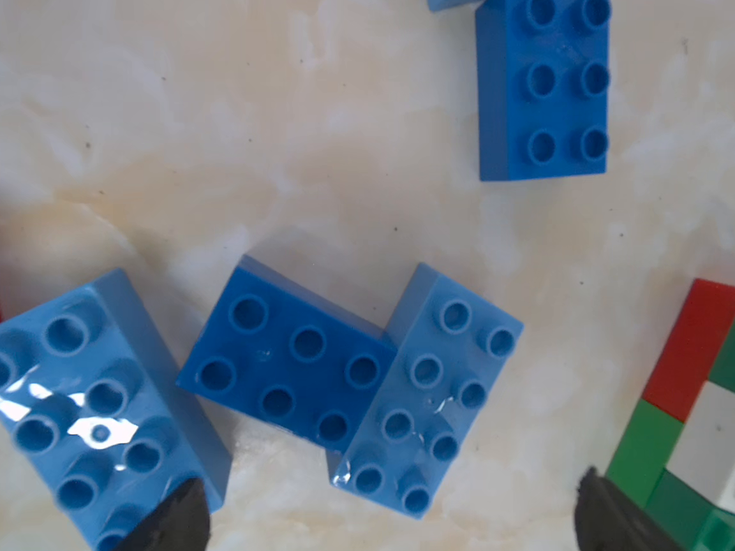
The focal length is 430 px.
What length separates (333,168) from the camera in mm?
128

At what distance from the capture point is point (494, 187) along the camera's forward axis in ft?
0.452

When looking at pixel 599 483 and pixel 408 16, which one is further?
pixel 408 16

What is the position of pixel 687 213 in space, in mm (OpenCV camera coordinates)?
(121, -22, 153)

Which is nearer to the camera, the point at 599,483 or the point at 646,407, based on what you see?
the point at 599,483

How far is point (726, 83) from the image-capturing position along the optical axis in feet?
0.484

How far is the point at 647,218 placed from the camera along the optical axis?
0.493ft

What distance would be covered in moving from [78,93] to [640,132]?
6.80 inches

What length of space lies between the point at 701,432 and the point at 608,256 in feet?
0.204

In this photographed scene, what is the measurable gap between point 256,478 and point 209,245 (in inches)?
2.75

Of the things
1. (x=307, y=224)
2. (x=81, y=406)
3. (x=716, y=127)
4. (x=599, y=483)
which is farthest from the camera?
(x=716, y=127)

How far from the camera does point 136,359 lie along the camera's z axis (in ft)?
0.352

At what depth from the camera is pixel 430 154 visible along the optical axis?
0.435 feet

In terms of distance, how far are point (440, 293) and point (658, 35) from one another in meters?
0.116

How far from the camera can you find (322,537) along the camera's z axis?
146 mm

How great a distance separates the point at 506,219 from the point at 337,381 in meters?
0.073

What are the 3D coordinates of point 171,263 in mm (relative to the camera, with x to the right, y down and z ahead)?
(-55, -3, 124)

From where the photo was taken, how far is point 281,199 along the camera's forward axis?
127 mm

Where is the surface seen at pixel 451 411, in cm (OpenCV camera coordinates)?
(2.5, 3.7, 12.5)

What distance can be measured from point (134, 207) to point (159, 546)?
0.259 ft

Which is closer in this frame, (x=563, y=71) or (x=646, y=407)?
(x=563, y=71)

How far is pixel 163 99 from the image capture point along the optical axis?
11.8 cm

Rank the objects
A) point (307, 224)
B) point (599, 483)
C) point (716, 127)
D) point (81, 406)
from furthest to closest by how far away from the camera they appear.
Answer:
point (716, 127) > point (307, 224) > point (81, 406) > point (599, 483)
